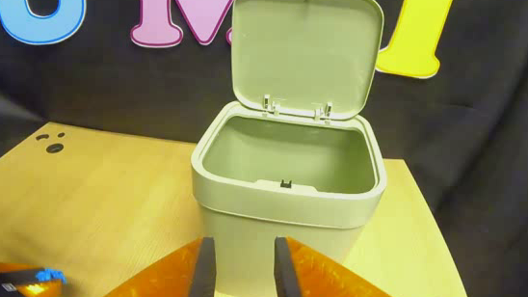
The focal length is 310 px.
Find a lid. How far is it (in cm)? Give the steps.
Location: (307, 30)
Opposite edges: (232, 44), (375, 59)
Apparent size = √((375 - 232)² + (59 - 44)²) = 144 px
True size ≈ 18.5 cm
Depth = focal length × true size / apparent size = 310 × 18.5 / 144 = 39.8 cm
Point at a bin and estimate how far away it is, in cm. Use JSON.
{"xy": [286, 160], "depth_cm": 48.1}
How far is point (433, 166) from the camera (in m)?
0.693
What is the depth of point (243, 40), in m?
0.388
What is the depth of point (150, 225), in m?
0.515
